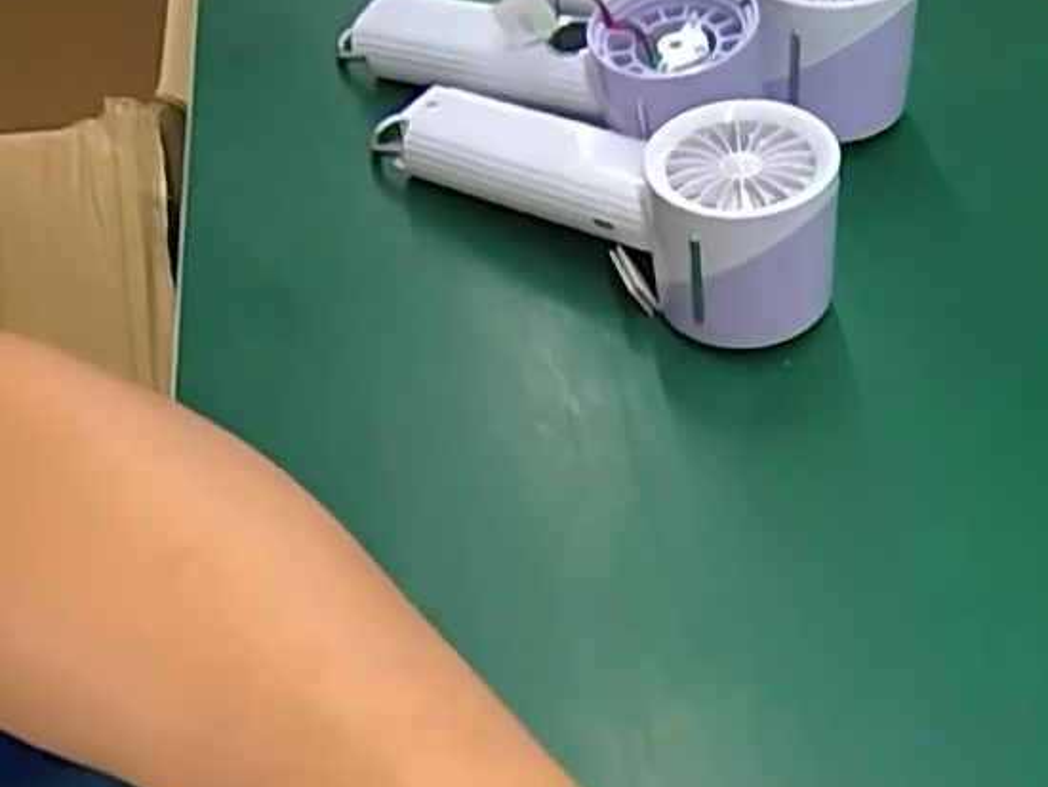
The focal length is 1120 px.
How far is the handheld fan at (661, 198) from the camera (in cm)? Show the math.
Edge pixels: (372, 148), (839, 164)
Actual span ~ 16.9 cm
Span in pixels = sqrt((839 - 372)**2 + (164 - 148)**2) = 467 px
Distance = focal length * actual span / span in pixels = 1120 * 16.9 / 467 = 40.5 cm
